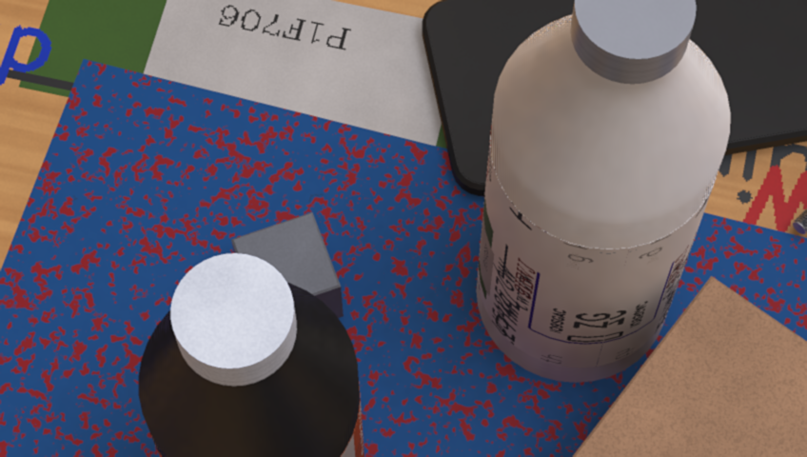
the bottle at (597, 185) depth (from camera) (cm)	49
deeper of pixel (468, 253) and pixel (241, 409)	pixel (468, 253)
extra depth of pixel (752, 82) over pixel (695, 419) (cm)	11
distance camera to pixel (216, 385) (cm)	47
